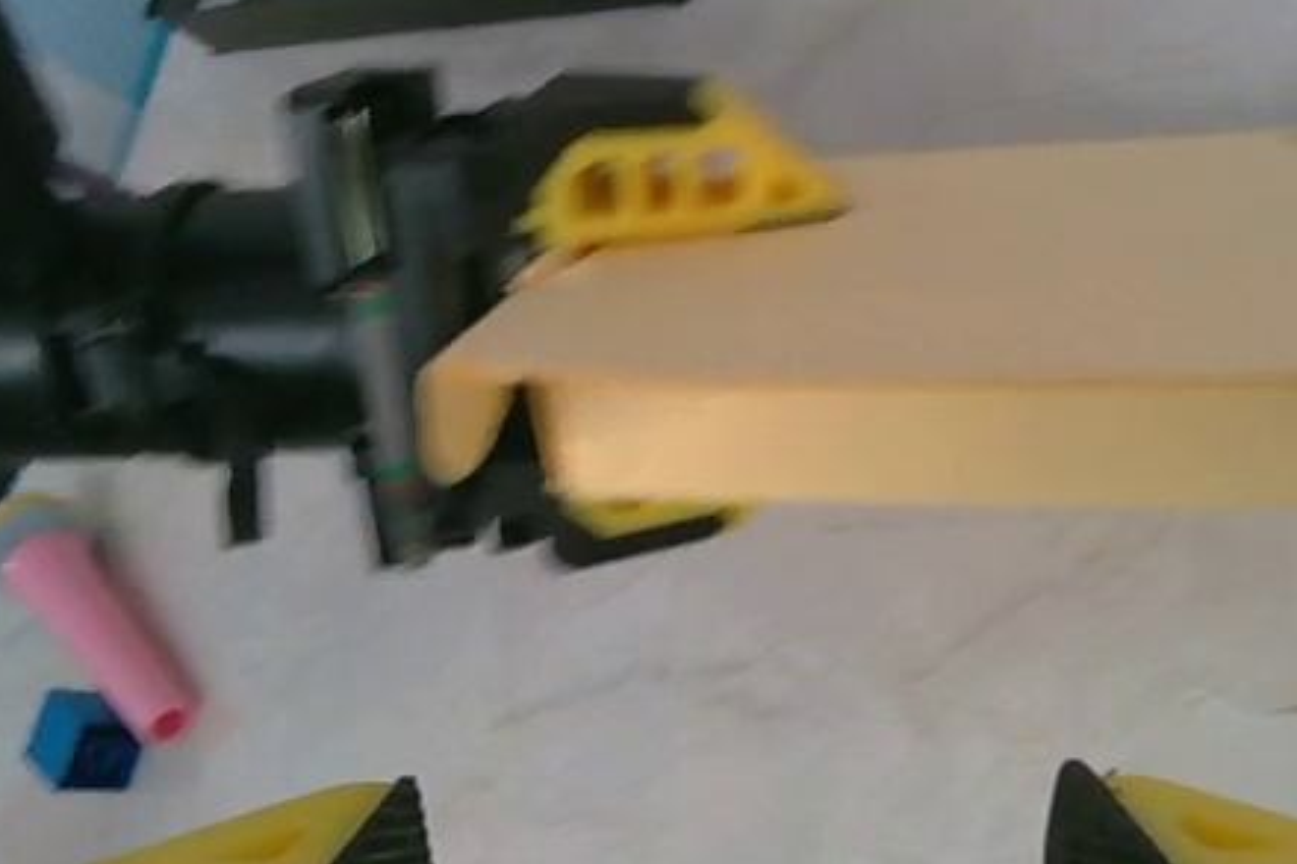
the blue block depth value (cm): 48.0
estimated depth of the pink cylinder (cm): 50.3
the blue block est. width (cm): 4.5
